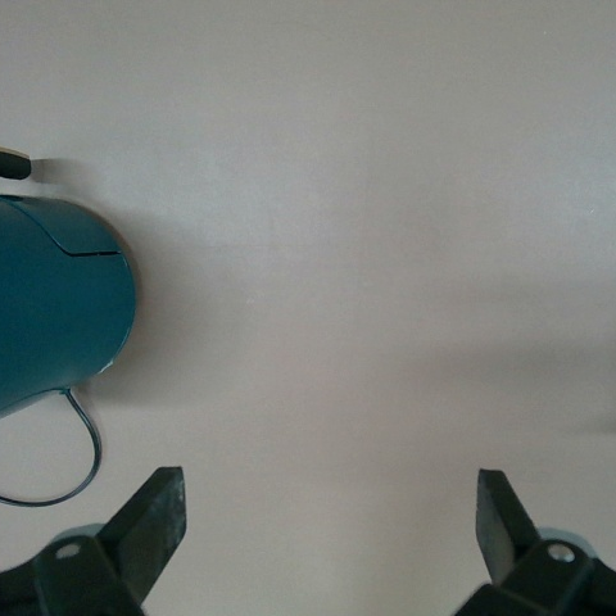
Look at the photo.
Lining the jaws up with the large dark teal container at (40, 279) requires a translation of 281 mm to the left and 68 mm up.
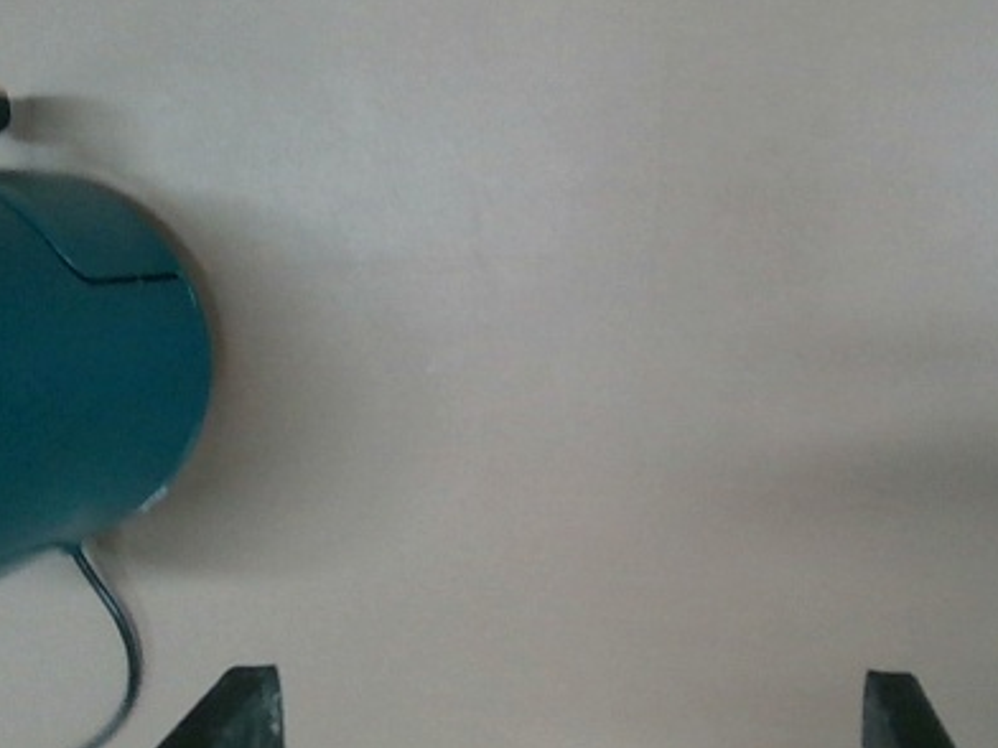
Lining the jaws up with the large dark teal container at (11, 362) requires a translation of 267 mm to the left and 38 mm up.
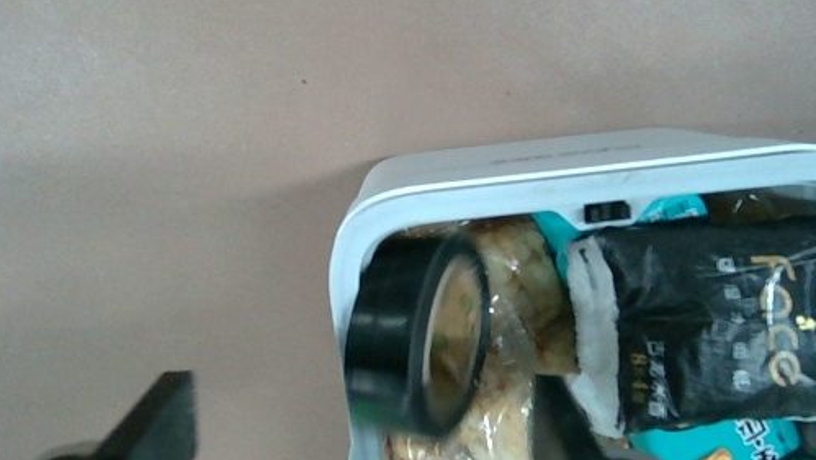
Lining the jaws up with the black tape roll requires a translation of 14 mm to the right and 25 mm up.
